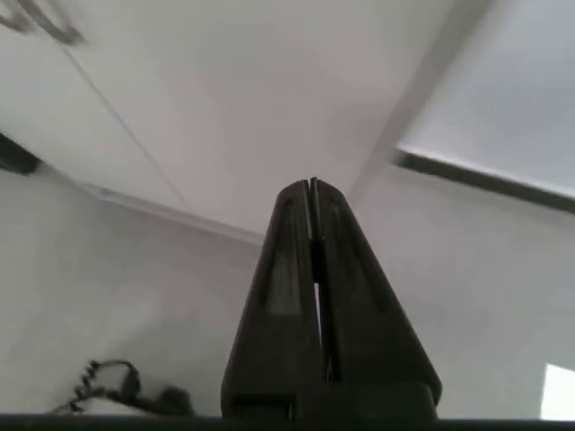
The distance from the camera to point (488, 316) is 102.0 cm.
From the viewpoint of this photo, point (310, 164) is 47.4 cm away.
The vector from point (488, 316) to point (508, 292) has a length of 8.8 cm.
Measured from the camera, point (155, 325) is 99.9 cm away.
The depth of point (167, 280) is 102.9 cm.
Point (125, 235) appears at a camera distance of 104.7 cm.
